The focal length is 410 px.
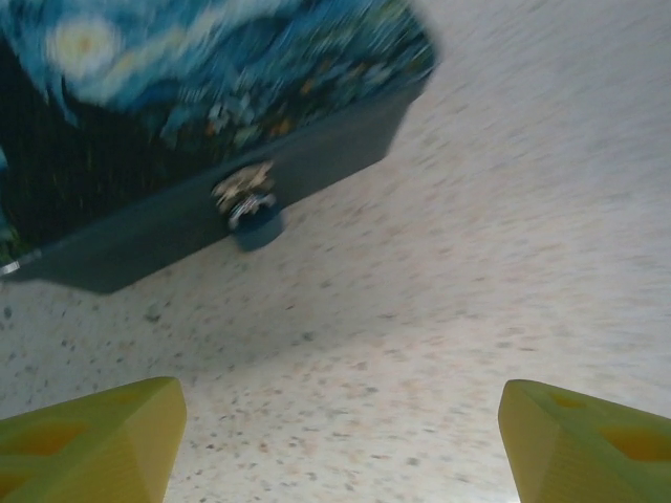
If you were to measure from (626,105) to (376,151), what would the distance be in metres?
0.163

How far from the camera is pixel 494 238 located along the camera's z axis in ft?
0.699

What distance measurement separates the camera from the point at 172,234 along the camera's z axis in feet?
0.517

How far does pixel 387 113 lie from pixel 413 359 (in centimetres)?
11.3

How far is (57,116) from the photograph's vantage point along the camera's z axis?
129mm

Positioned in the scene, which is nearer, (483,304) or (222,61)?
(222,61)

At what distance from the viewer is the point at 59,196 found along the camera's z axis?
12.3 cm

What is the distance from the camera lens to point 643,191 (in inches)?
8.96

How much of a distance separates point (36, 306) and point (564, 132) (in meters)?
0.288

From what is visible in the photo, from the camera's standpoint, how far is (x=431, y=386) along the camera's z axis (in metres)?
0.193

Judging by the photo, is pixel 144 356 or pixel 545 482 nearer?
pixel 545 482

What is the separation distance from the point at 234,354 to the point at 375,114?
4.81 inches

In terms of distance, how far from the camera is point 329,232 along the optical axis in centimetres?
20.6

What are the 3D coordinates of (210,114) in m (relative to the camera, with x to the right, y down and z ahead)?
(-0.041, -0.045, 0.133)

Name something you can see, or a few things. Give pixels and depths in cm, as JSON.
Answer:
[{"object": "tiny bluish padlock", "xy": [257, 224], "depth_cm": 17.3}]

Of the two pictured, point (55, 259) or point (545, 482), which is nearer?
point (545, 482)

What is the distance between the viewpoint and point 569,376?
20.0 cm

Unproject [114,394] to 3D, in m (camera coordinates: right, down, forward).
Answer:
(-0.044, 0.029, 0.081)
